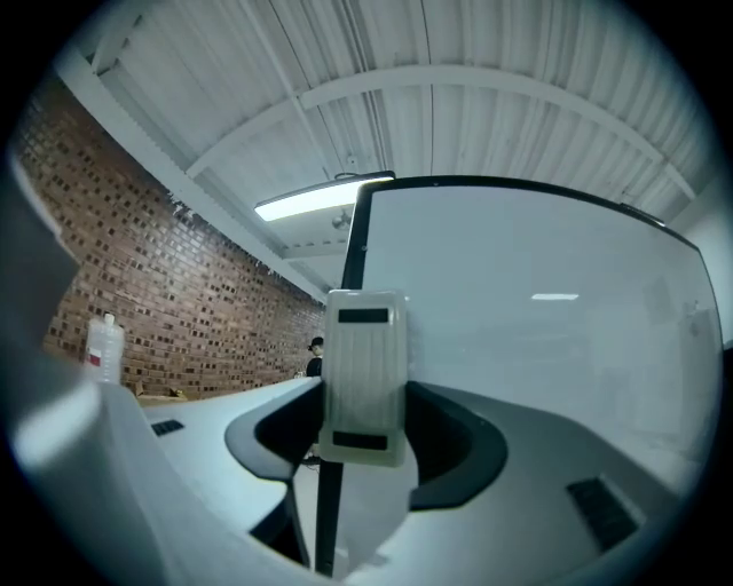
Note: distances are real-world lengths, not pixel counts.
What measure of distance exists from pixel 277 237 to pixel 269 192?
879 millimetres

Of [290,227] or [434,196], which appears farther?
[290,227]

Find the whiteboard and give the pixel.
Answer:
(550, 342)

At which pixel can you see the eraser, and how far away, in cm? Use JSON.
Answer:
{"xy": [363, 379], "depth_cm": 9.1}

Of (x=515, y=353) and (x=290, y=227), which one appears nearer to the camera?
(x=515, y=353)

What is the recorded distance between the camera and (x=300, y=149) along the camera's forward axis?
1.16 m

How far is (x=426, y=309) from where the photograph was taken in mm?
126

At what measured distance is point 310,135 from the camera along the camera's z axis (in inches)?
39.73

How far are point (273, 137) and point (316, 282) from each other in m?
2.78

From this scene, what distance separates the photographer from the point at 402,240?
162 mm

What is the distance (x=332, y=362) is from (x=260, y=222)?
2591 mm

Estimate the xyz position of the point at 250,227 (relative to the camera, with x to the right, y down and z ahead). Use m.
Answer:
(-1.514, -0.827, 1.976)

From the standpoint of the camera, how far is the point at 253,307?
2020mm

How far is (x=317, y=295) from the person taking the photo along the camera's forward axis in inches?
142.70

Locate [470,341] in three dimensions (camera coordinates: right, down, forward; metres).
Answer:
(0.080, 0.040, 0.117)

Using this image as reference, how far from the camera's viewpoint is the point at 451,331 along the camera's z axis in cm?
12.1

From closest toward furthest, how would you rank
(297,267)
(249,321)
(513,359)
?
(513,359), (249,321), (297,267)

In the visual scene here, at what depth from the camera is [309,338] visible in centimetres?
332.3

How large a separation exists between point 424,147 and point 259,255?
2239 millimetres
